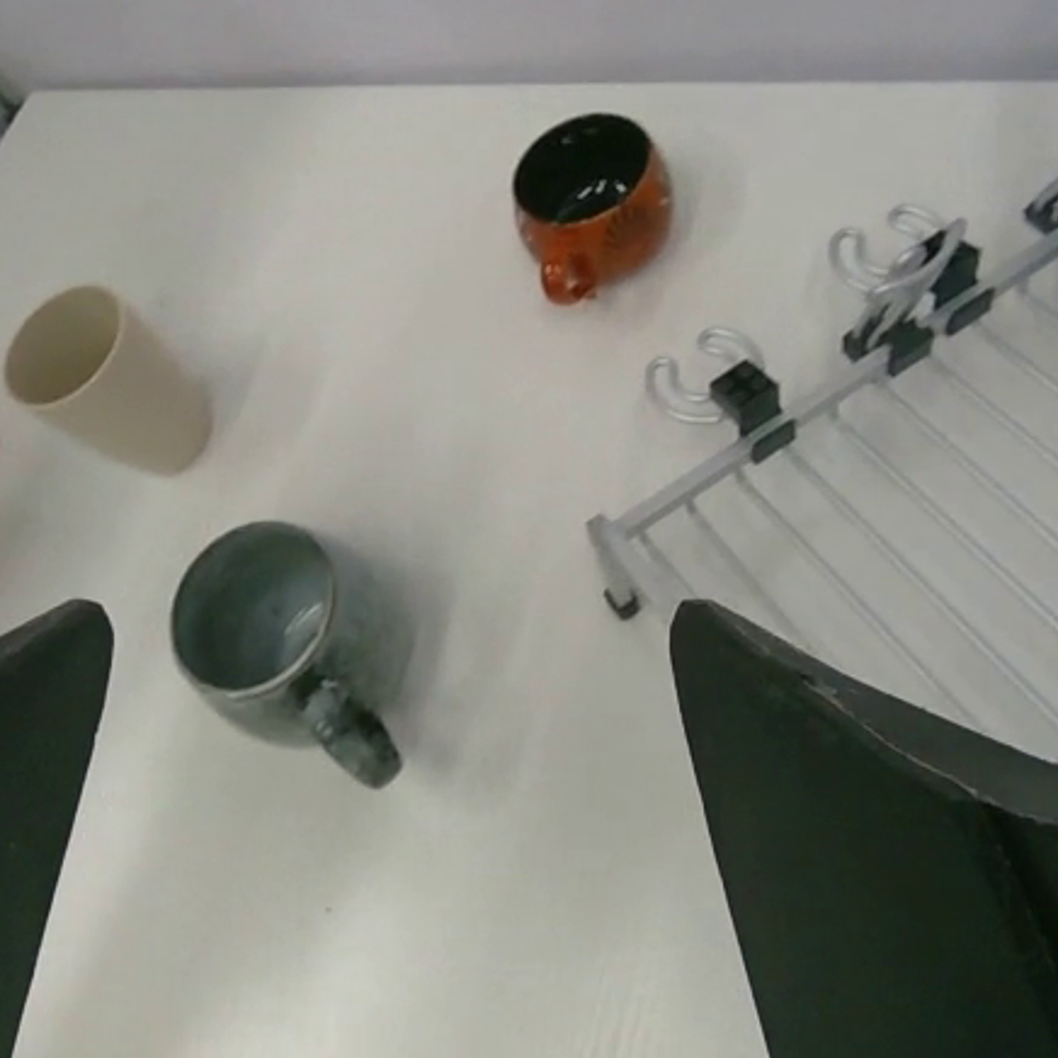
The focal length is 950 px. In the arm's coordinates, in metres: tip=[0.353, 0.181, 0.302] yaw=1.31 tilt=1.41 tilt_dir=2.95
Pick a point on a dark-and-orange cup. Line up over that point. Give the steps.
Dark-and-orange cup: pixel (593, 183)
Spot straight below the gripper: (657, 873)
Error right in the image ≈ 0.015 m (measured in the arm's xy plane; from this camera angle, the point appears left of the landing spot)
Error up in the image ≈ 0.346 m
Image right, in the arm's axes = (cos(yaw), sin(yaw)) = (cos(1.31), sin(1.31)) = (0.258, 0.966)
Image up, in the arm's axes = (-sin(yaw), cos(yaw)) = (-0.966, 0.258)
Move = error right * image right + error up * image up = 0.015 * (0.258, 0.966) + 0.346 * (-0.966, 0.258) = (-0.330, 0.104) m
Target = tip + move = (0.353, 0.181) + (-0.330, 0.104) = (0.023, 0.285) m
Distance to move = sqrt((-0.330)^2 + 0.104^2) = 0.346 m
Lined up before moving (within 0.02 m)? 0.346 >= 0.02, so no
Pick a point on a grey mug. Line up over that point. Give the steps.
Grey mug: pixel (253, 600)
Spot straight below the gripper: (657, 873)
Error right in the image ≈ -0.164 m
Error up in the image ≈ 0.121 m
Image right, in the arm's axes = (cos(yaw), sin(yaw)) = (cos(1.31), sin(1.31)) = (0.258, 0.966)
Image up, in the arm's axes = (-sin(yaw), cos(yaw)) = (-0.966, 0.258)
Move = error right * image right + error up * image up = -0.164 * (0.258, 0.966) + 0.121 * (-0.966, 0.258) = (-0.159, -0.127) m
Target = tip + move = (0.353, 0.181) + (-0.159, -0.127) = (0.194, 0.054) m
Distance to move = sqrt((-0.159)^2 + (-0.127)^2) = 0.203 m
Lined up before moving (within 0.02 m)? 0.203 >= 0.02, so no
